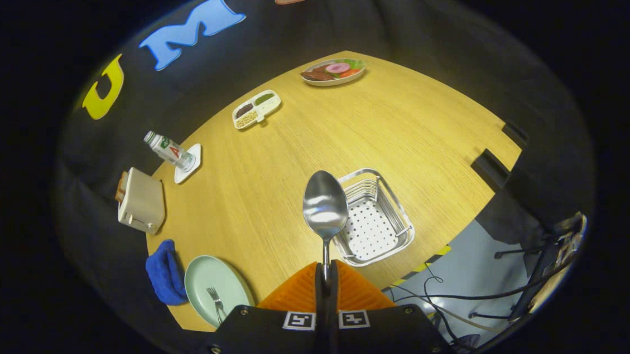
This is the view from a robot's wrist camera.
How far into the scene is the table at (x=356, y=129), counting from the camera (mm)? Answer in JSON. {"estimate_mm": 364}
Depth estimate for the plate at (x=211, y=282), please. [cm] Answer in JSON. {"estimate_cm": 26.9}
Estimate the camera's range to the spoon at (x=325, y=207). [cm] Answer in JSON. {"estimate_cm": 14.7}
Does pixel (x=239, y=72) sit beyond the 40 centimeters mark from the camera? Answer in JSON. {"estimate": true}
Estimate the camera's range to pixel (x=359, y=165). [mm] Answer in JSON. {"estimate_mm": 315}
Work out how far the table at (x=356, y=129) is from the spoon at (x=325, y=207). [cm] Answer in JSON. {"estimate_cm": 27.2}
